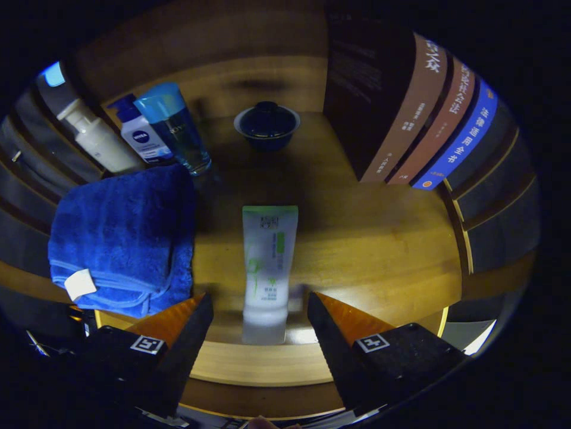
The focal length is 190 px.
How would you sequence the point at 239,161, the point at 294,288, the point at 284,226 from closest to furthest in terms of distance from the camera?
the point at 294,288, the point at 284,226, the point at 239,161

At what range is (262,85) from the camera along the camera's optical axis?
212 millimetres

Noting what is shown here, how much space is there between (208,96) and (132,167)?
0.170 m

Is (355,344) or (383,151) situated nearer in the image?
(355,344)

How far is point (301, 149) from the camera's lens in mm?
242

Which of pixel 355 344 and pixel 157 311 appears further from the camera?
pixel 157 311

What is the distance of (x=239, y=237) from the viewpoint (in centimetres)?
19.3

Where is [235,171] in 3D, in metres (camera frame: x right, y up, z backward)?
(-0.059, 0.060, -0.226)

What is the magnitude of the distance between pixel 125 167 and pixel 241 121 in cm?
19.5

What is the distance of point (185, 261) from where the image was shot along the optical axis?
0.175 metres

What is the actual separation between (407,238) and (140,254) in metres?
0.276

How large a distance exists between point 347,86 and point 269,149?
13.0 cm

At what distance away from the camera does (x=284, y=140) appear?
0.209 metres

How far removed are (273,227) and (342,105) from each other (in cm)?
18.1

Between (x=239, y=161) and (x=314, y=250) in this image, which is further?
(x=239, y=161)

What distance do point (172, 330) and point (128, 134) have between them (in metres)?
0.262

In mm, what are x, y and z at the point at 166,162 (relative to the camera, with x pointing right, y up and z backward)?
(-173, 92, -241)

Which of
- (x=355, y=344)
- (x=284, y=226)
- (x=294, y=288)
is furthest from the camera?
(x=284, y=226)

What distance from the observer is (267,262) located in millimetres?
180

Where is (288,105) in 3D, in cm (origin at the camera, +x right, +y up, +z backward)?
(1.1, 18.9, -25.2)

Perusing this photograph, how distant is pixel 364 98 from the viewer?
0.135 m

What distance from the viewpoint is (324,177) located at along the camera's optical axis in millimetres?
224

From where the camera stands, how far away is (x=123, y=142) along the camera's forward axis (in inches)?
7.64
